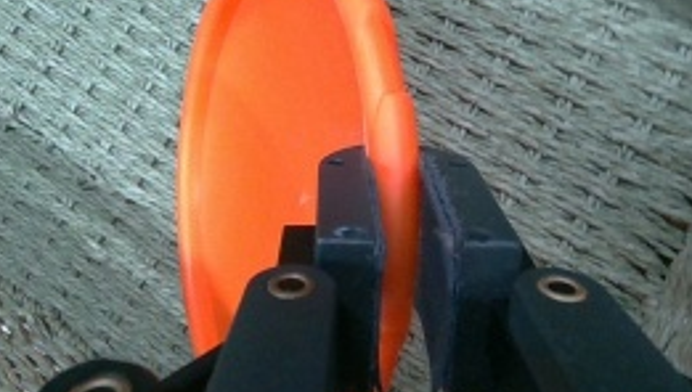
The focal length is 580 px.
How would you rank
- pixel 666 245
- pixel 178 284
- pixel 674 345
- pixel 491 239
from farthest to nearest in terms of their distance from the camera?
pixel 178 284 → pixel 666 245 → pixel 674 345 → pixel 491 239

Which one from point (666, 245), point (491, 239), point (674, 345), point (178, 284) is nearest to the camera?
point (491, 239)

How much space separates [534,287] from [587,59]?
6.51 inches

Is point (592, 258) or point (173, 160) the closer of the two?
point (592, 258)

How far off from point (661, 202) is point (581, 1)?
7.9 centimetres

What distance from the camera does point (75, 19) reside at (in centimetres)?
25.5

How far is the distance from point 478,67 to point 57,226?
183 mm

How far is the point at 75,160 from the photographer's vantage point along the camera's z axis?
0.798 feet

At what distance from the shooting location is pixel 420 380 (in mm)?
204

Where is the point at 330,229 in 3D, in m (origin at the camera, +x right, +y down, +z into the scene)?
(-0.002, 0.004, 0.078)

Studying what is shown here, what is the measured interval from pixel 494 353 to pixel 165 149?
0.189m

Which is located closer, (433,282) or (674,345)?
(433,282)

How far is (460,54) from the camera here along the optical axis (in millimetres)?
219

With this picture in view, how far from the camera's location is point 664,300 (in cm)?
18.7

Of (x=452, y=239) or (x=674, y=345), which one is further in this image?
(x=674, y=345)

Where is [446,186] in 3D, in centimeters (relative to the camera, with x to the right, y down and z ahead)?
(1.5, -0.2, 8.9)

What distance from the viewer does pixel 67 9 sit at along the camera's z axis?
25.6cm

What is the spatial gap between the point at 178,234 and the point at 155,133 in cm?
4.8

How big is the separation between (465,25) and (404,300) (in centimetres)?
15.9

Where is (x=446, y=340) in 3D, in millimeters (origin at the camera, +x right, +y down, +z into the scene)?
(13, 19, 77)

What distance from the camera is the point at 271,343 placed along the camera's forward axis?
0.203 ft

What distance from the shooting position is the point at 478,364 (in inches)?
3.06

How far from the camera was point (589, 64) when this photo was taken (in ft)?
0.685
